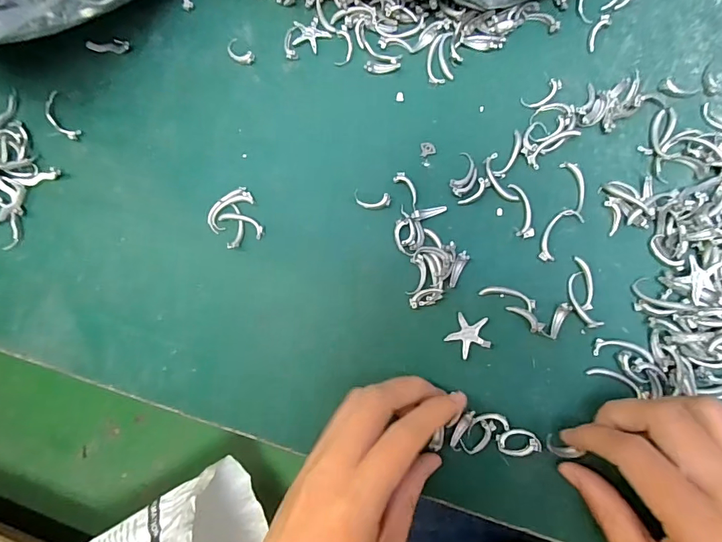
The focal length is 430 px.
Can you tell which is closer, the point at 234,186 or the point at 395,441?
the point at 395,441

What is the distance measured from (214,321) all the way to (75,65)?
7.82 inches

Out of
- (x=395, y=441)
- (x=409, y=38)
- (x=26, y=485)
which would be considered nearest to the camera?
(x=395, y=441)

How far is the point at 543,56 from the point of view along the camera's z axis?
25.5 centimetres

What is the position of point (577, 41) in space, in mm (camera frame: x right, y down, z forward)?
(126, -134, 254)

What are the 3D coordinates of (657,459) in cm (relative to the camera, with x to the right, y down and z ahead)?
(12.6, 8.0, 18.4)

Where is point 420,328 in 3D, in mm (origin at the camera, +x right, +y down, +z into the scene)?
(34, 33, 247)

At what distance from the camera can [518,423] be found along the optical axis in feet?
0.772

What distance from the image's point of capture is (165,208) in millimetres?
275

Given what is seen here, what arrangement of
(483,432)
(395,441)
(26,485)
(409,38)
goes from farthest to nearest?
(26,485) > (409,38) > (483,432) > (395,441)

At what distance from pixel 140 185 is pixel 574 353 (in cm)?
28.1

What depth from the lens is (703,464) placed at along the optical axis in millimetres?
181

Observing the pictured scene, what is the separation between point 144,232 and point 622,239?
0.929 feet

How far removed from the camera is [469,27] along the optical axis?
258 mm

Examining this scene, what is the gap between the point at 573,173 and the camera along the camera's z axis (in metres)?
0.244

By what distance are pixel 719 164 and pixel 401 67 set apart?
182mm

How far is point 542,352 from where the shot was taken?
238mm

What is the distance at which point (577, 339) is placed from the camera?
0.775ft

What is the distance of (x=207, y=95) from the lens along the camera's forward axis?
0.283m

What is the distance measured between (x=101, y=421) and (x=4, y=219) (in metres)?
0.921

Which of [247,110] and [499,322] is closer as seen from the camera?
[499,322]

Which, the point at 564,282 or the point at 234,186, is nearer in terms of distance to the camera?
the point at 564,282

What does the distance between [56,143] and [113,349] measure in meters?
0.144
